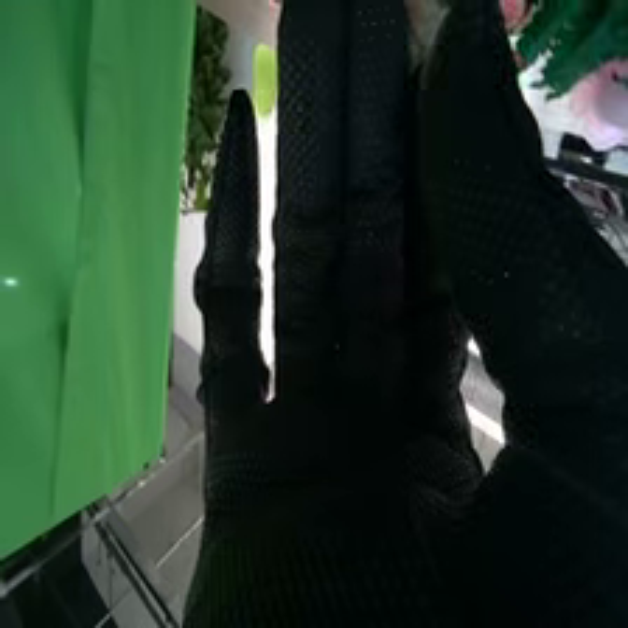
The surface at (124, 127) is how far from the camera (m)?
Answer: 0.910m
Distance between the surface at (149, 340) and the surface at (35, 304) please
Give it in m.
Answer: 0.316m
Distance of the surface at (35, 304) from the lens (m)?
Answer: 0.876m
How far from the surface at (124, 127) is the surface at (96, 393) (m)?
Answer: 0.502m
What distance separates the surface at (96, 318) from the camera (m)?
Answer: 0.983m
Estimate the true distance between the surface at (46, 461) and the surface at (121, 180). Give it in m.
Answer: 0.550m
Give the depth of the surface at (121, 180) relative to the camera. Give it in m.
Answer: 0.935m
